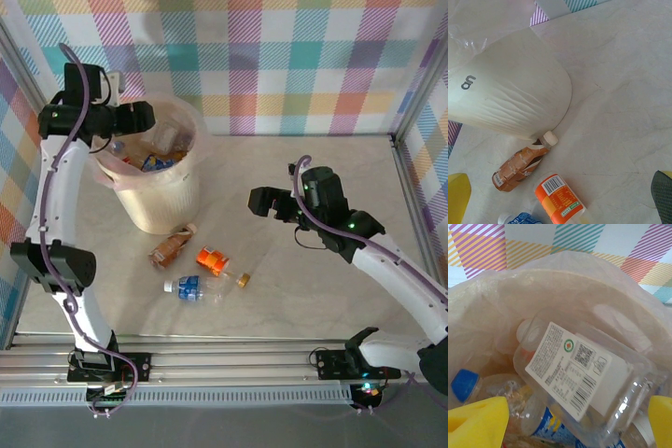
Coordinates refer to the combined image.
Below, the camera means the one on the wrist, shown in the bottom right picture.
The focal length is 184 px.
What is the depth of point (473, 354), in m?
0.203
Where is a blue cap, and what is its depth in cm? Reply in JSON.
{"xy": [463, 385], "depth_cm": 17.6}
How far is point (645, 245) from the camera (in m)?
0.393
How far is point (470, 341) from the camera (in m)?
0.185
